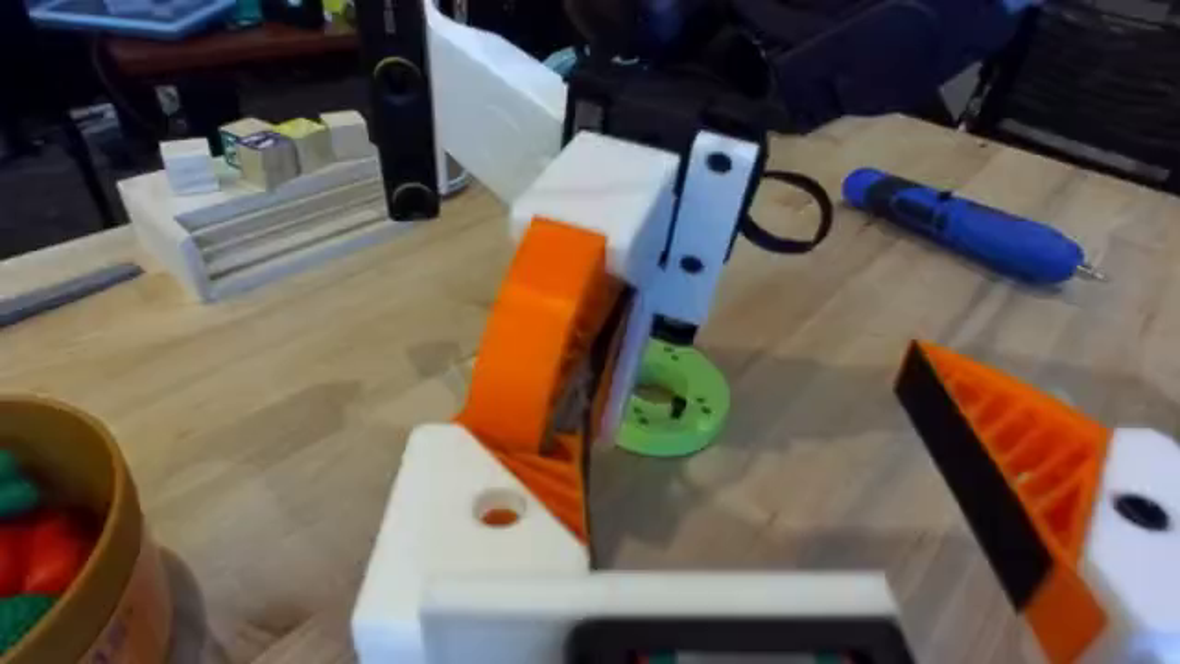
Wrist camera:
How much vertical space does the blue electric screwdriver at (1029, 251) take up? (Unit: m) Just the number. 0.042
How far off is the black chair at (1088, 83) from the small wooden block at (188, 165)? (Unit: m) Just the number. 1.704
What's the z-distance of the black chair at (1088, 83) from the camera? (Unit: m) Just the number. 1.425
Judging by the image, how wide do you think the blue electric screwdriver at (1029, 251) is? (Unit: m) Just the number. 0.042
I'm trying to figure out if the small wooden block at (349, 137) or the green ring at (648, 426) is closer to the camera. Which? green ring
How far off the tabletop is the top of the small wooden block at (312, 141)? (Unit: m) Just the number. 0.081
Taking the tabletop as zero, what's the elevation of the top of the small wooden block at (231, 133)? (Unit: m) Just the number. 0.082
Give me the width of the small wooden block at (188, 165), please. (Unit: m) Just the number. 0.031
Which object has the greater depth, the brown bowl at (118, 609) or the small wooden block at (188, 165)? small wooden block
